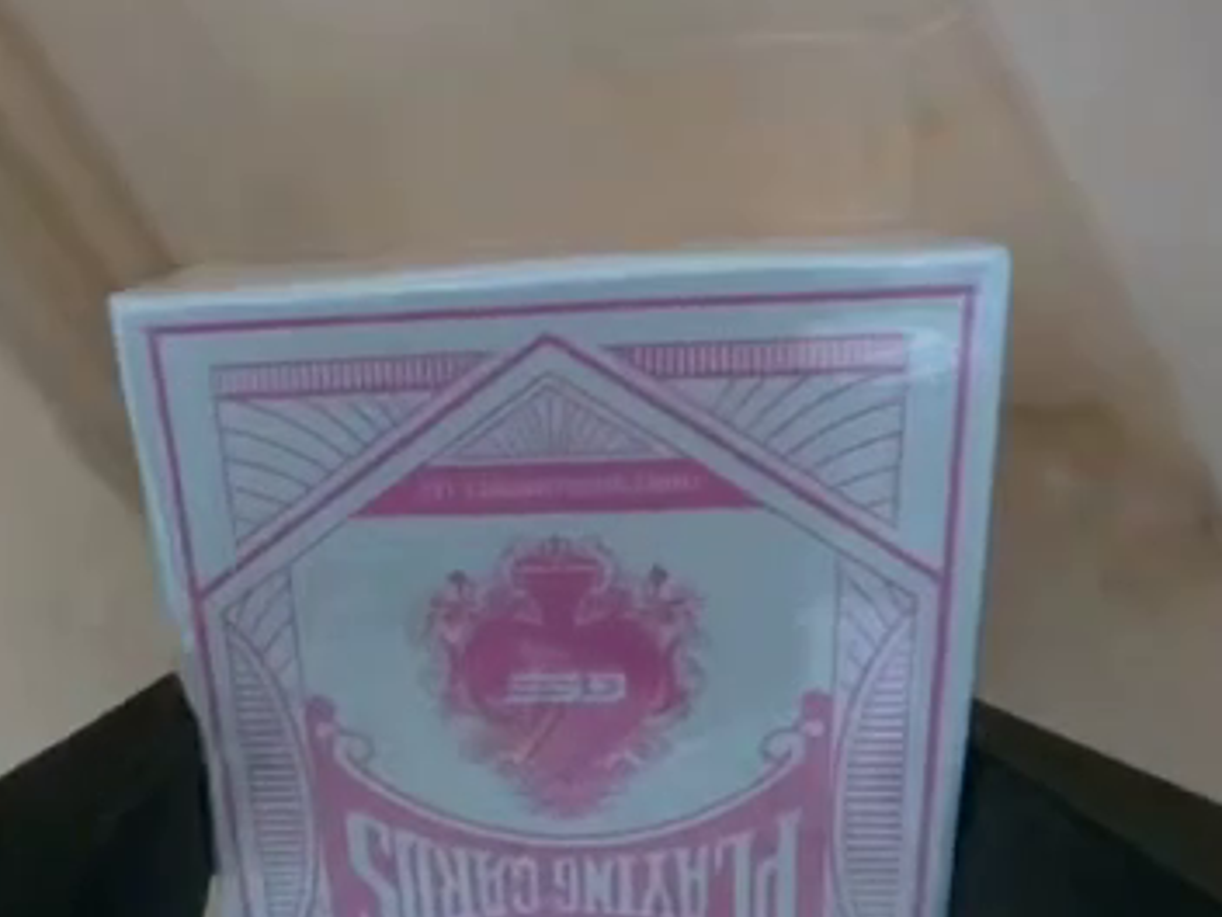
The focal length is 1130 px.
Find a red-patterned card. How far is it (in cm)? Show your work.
Position in the image: (571, 498)
Edge pixels: (196, 699), (966, 699)
Size in pixels = 966 - 196 = 770 px
True size ~ 6.3 cm
Depth = focal length * true size / size in pixels = 1130 * 6.3 / 770 = 9.2 cm
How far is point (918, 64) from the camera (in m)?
0.091
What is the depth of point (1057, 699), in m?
0.108
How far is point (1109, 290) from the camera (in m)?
0.095
